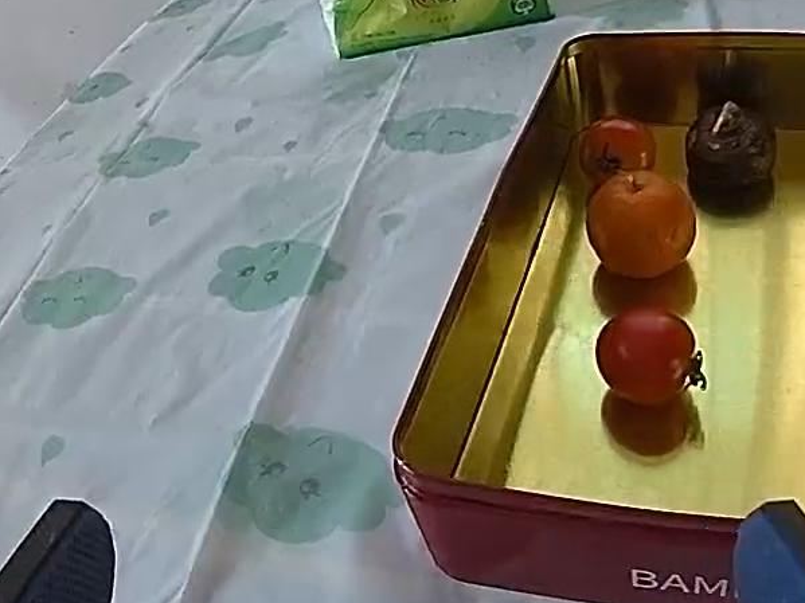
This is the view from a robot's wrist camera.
> With an aperture of 2 centimeters, is the gripper too narrow for the orange located at 641,220? Return a boolean.
True
> In which horizontal direction must the orange located at 641,220 be translated to be centred in the frame?
Left
